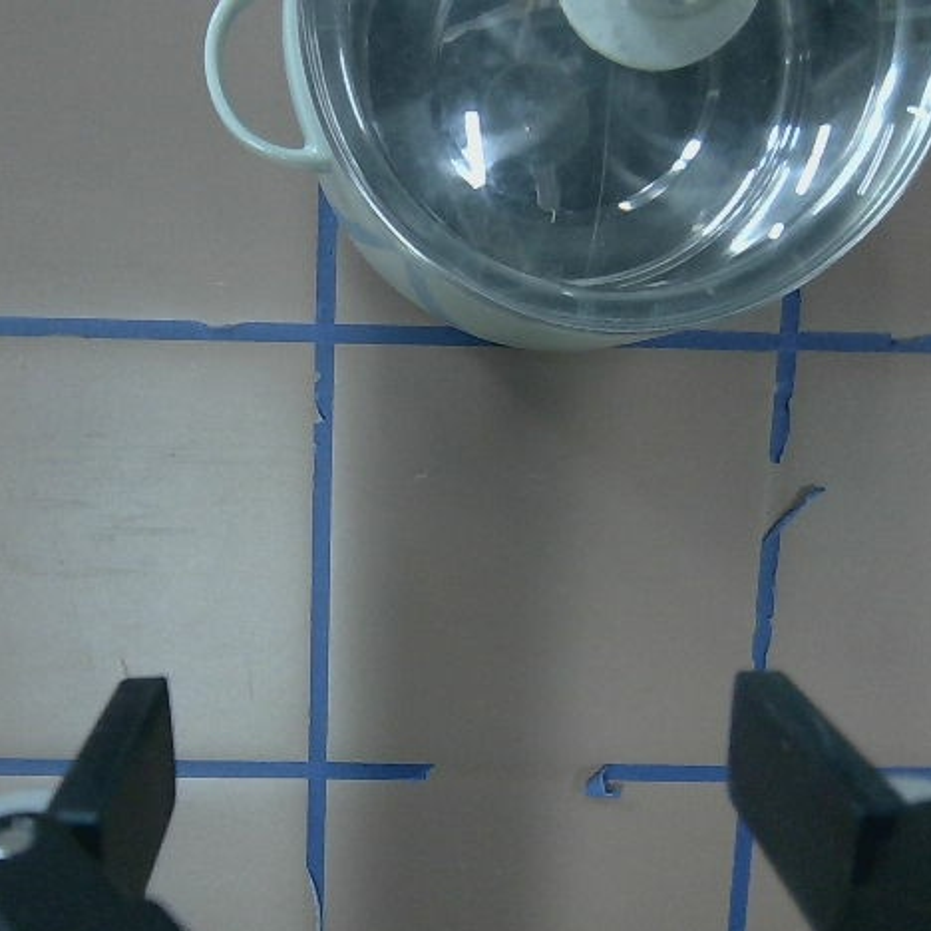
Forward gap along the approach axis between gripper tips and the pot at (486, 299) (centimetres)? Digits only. 20.4
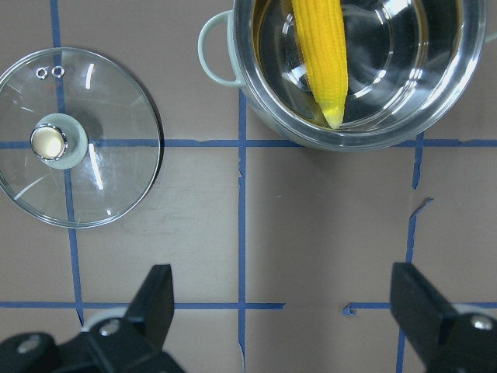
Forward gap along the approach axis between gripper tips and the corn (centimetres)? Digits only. 25.1
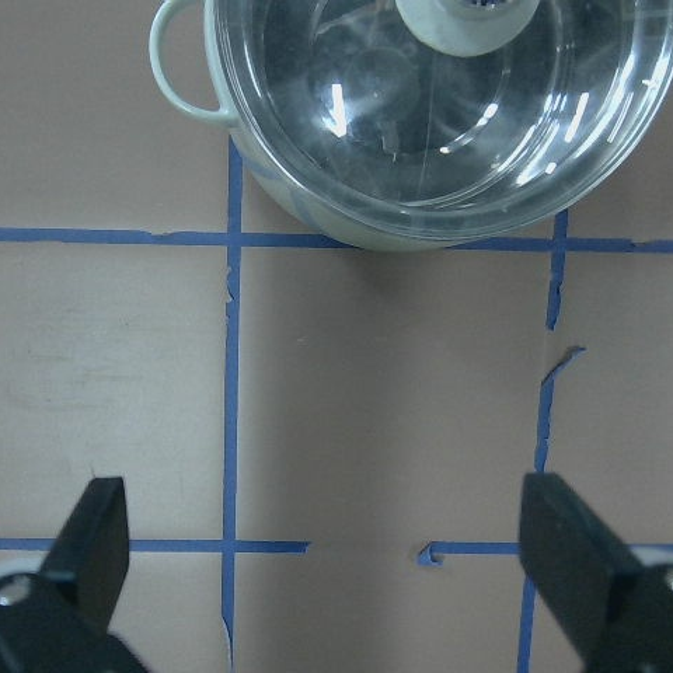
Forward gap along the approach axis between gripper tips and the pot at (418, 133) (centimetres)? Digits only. 30.5
